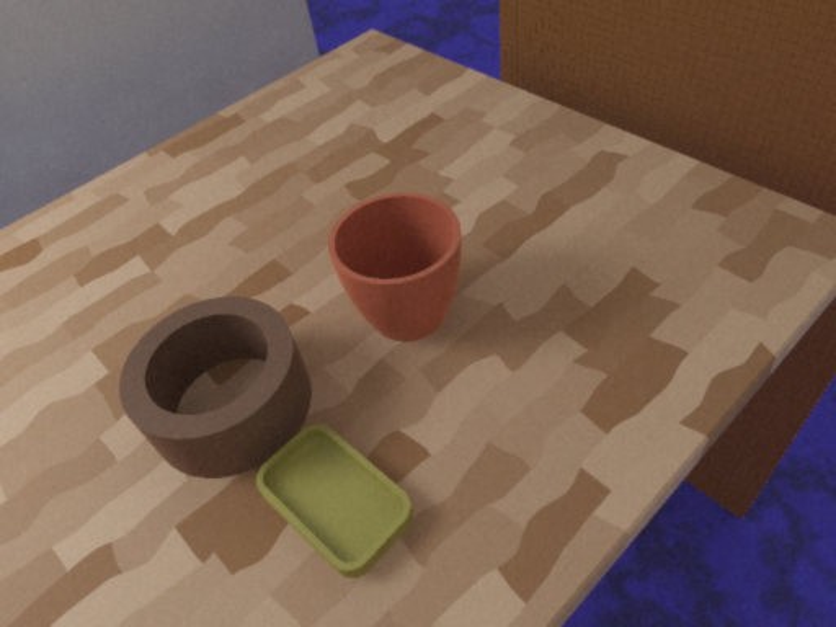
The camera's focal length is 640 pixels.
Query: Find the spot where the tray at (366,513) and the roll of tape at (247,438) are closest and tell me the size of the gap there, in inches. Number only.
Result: 0.3
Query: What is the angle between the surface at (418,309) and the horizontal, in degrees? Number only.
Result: 80
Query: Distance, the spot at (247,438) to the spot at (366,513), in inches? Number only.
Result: 3.2
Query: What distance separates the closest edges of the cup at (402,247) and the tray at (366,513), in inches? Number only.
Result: 2.9
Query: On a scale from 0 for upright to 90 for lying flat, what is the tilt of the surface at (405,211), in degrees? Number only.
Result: 4
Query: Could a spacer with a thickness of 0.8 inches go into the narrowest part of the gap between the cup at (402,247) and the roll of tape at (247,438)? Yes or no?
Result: Yes.
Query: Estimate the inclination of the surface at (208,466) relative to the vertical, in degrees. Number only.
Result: 0
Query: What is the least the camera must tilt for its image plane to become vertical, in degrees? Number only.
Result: 49
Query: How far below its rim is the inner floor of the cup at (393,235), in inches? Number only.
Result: 2.9
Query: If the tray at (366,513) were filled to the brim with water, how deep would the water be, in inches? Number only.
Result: 0.3
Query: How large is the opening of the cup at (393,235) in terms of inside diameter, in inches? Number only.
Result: 3.0
